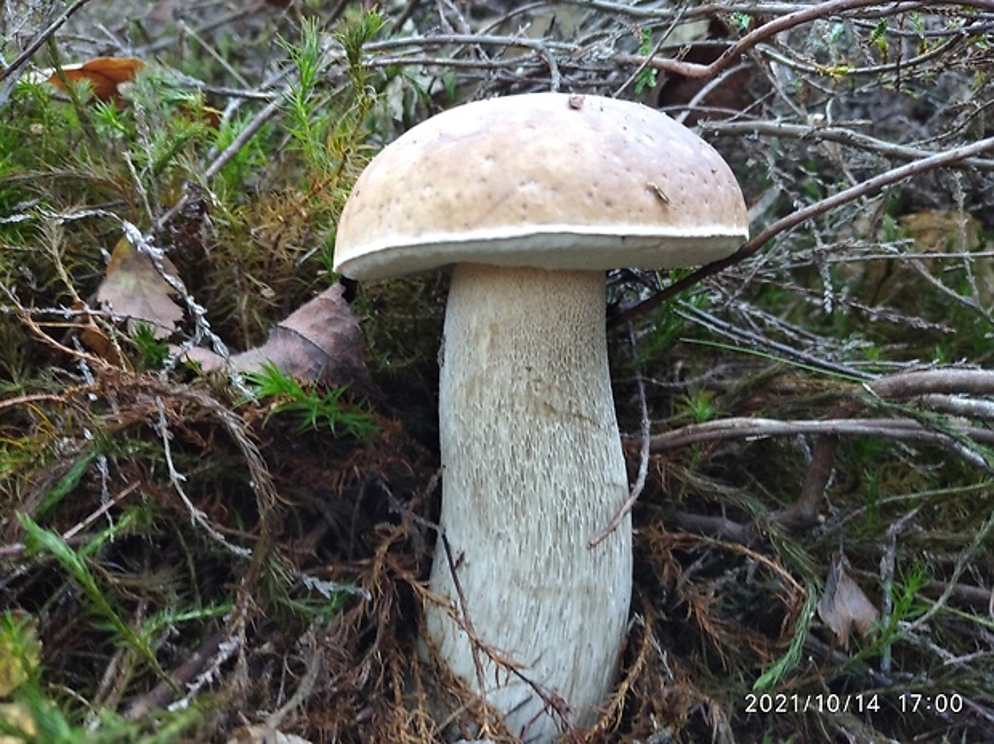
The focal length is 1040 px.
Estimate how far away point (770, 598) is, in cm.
28.7
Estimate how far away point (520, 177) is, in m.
0.22
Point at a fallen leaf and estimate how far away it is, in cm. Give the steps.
Pixel: (310, 347)
Endpoints: (189, 355), (361, 342)
Size in pixels = sqrt((361 - 189)^2 + (355 - 342)^2) = 172 px
Physical size ≈ 4.5 cm
Distance = focal length * physical size / size in pixels = 1040 * 4.5 / 172 = 27.2 cm
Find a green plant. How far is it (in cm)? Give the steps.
Pixel: (310, 403)
Endpoints: (246, 377), (375, 430)
Size in pixels = sqrt((375 - 246)^2 + (430 - 377)^2) = 139 px
Physical size ≈ 3.5 cm
Distance = focal length * physical size / size in pixels = 1040 * 3.5 / 139 = 26.2 cm
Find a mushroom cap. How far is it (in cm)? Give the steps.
Pixel: (541, 193)
Endpoints: (348, 199), (736, 183)
Size in pixels = sqrt((736 - 348)^2 + (199 - 183)^2) = 388 px
Physical size ≈ 8.5 cm
Distance = focal length * physical size / size in pixels = 1040 * 8.5 / 388 = 22.8 cm
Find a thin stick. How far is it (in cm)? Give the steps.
Pixel: (640, 459)
Endpoints: (598, 544), (634, 327)
Size in pixels = sqrt((634 - 598)^2 + (544 - 327)^2) = 220 px
Physical size ≈ 5.7 cm
Distance = focal length * physical size / size in pixels = 1040 * 5.7 / 220 = 26.9 cm
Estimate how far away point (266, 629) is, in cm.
26.3
